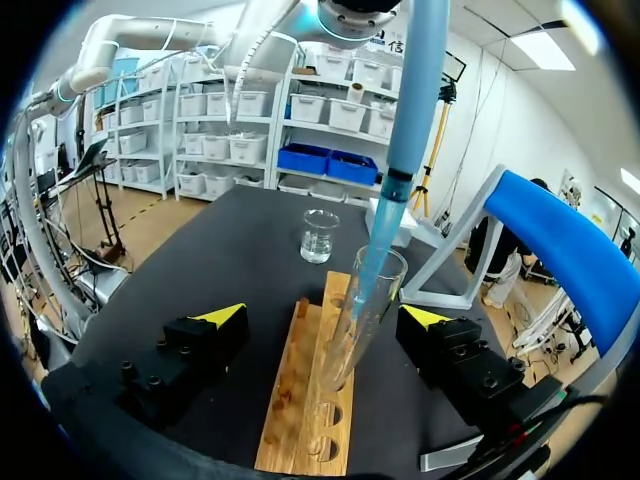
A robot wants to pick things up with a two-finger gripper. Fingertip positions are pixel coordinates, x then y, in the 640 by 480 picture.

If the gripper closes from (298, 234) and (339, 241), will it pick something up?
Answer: Yes

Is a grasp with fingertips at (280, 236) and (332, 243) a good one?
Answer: No

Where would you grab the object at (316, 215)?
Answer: [[296, 228], [341, 236]]

